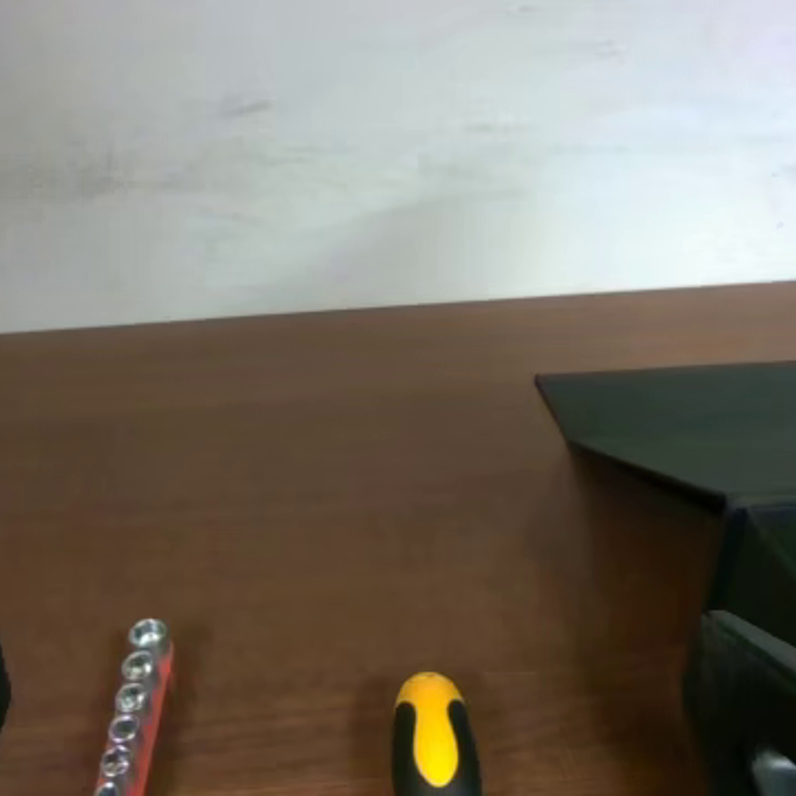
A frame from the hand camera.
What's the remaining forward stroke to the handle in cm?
9.0 centimetres or so.
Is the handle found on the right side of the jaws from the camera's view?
yes
